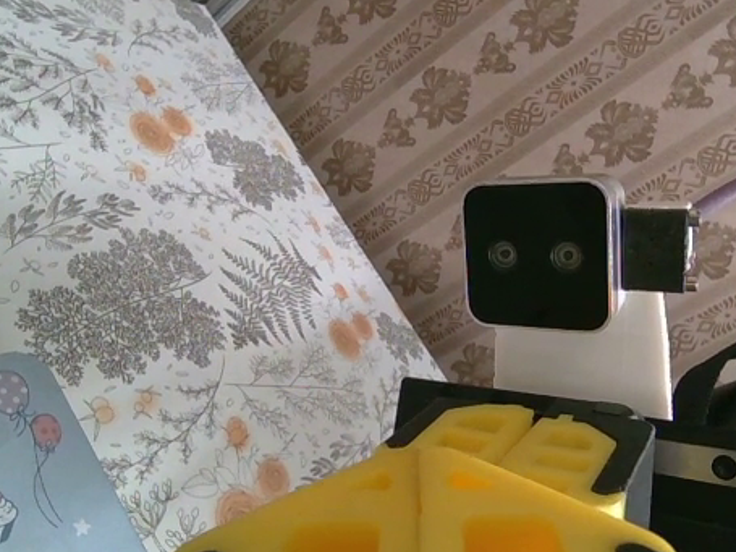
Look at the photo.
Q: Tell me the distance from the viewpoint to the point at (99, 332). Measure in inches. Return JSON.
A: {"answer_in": 14.8}
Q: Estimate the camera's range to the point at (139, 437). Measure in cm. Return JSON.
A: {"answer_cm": 36.1}
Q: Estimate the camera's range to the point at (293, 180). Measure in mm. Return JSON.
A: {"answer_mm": 659}
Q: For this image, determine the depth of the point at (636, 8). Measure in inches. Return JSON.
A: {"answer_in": 23.0}
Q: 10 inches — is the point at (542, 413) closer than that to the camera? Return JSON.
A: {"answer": true}
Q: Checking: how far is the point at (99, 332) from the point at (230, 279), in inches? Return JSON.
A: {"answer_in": 5.2}
